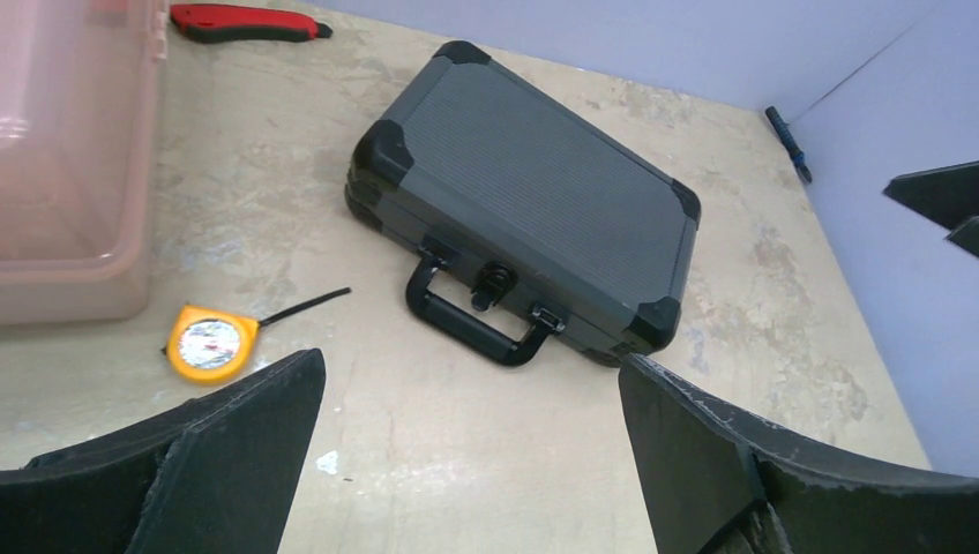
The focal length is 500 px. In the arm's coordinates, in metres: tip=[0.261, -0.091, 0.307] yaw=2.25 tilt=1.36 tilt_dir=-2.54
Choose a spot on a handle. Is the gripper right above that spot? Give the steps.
Handle: pixel (512, 352)
Spot straight below the gripper: (349, 480)
Error right in the image ~ 0.129 m
Error up in the image ~ 0.117 m
Image right, in the arm's axes = (cos(yaw), sin(yaw)) = (cos(2.25), sin(2.25)) = (-0.628, 0.778)
Image up, in the arm's axes = (-sin(yaw), cos(yaw)) = (-0.778, -0.628)
Move = error right * image right + error up * image up = 0.129 * (-0.628, 0.778) + 0.117 * (-0.778, -0.628) = (-0.172, 0.027) m
Goal = tip + move = (0.261, -0.091) + (-0.172, 0.027) = (0.089, -0.064) m
Length of the move = sqrt((-0.172)**2 + 0.027**2) = 0.174 m
Lined up (within 0.02 m)? 0.174 >= 0.02, so no
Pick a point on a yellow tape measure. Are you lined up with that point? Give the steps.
Yellow tape measure: pixel (213, 335)
Spot straight below the gripper: (349, 480)
Error right in the image ~ -0.120 m
Error up in the image ~ 0.096 m
Image right, in the arm's axes = (cos(yaw), sin(yaw)) = (cos(2.25), sin(2.25)) = (-0.628, 0.778)
Image up, in the arm's axes = (-sin(yaw), cos(yaw)) = (-0.778, -0.628)
Move = error right * image right + error up * image up = -0.120 * (-0.628, 0.778) + 0.096 * (-0.778, -0.628) = (0.001, -0.154) m
Goal = tip + move = (0.261, -0.091) + (0.001, -0.154) = (0.262, -0.245) m
Length of the move = sqrt(0.001**2 + (-0.154)**2) = 0.154 m
Lined up (within 0.02 m)? 0.154 >= 0.02, so no
